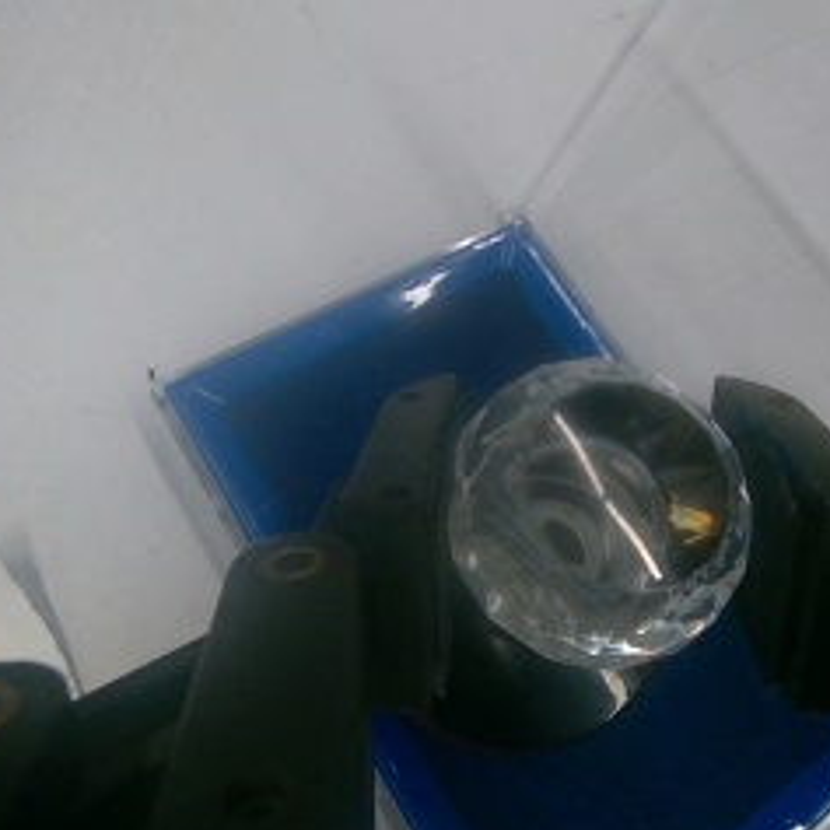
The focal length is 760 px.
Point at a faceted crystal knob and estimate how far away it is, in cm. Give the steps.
Position in the image: (600, 513)
Edges: (598, 362), (598, 667)
Apparent size = 667 - 362 = 305 px
True size ≈ 3.6 cm
Depth = focal length * true size / apparent size = 760 * 3.6 / 305 = 9.0 cm
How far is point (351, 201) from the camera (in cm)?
18.5
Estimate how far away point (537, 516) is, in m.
0.088
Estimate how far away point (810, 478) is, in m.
0.080
